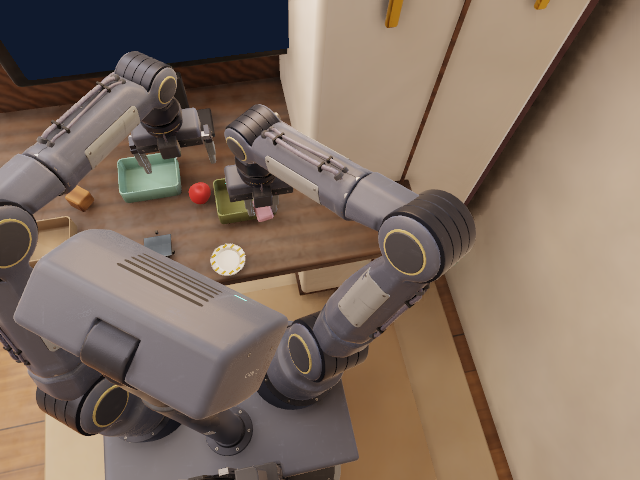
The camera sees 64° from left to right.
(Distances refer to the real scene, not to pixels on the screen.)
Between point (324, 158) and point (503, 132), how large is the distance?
0.629m

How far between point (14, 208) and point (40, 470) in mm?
1376

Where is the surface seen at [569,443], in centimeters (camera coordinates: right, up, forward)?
(63.0, -51.4, 129.6)

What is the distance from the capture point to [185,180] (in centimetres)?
120.6

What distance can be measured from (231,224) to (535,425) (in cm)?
102.9

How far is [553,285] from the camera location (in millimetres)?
1245

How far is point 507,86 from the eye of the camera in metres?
0.985

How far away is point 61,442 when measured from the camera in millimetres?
1629

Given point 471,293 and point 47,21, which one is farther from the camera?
point 471,293

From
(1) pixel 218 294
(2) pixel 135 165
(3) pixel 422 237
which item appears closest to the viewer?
(1) pixel 218 294

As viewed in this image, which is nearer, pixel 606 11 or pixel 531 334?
pixel 606 11

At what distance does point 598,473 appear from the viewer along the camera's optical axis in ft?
3.922

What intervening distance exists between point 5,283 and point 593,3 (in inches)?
39.22

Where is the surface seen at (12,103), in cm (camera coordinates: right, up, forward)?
(-74.4, 33.0, 124.0)

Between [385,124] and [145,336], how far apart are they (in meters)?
0.775

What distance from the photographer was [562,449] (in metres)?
1.334

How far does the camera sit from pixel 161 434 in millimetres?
938

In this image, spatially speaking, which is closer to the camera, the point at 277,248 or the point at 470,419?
the point at 277,248

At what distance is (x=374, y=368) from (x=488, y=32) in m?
1.218

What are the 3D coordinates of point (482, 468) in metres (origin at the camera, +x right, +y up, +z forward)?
(0.525, -0.738, 1.657)

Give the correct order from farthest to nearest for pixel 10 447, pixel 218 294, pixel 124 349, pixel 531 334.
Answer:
pixel 10 447, pixel 531 334, pixel 218 294, pixel 124 349

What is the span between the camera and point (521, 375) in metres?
1.486

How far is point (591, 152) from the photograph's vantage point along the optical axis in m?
1.030
